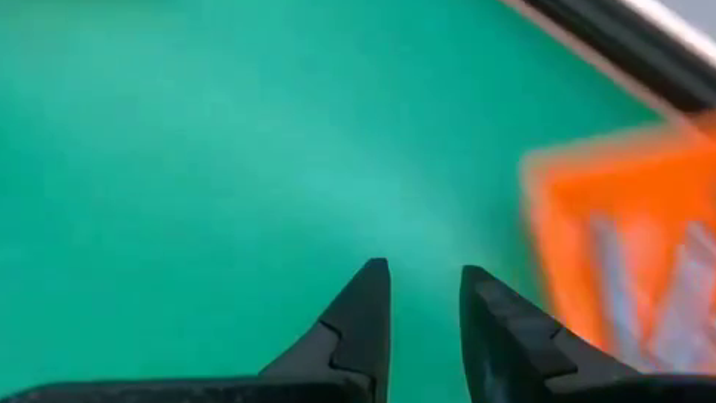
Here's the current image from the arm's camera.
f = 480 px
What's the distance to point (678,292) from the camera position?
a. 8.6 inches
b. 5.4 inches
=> a. 8.6 inches
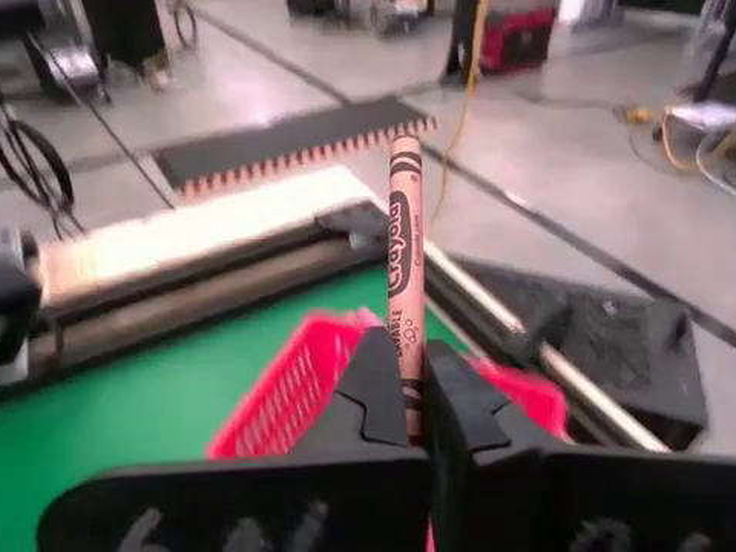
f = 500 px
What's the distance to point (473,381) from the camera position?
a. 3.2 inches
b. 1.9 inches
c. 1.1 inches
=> a. 3.2 inches
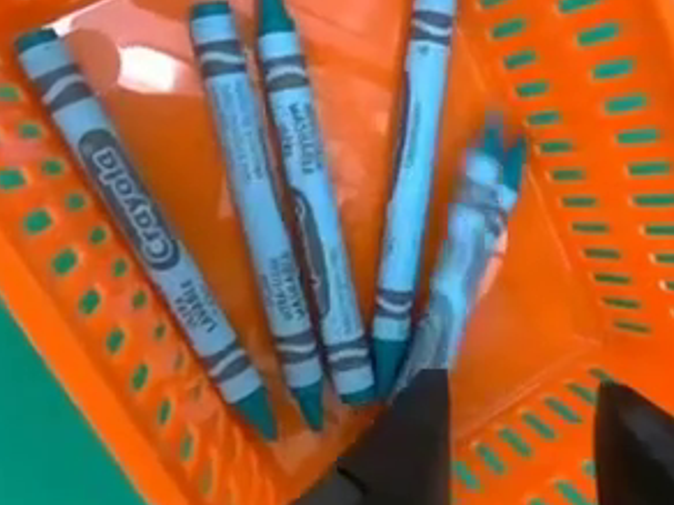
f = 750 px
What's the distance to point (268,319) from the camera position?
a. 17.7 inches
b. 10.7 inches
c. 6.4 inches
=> c. 6.4 inches
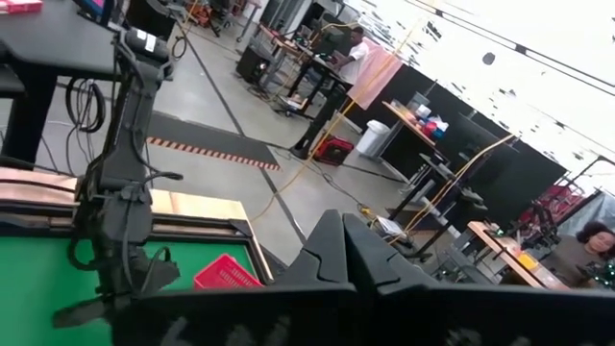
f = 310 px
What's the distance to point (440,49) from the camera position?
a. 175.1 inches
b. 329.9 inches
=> a. 175.1 inches
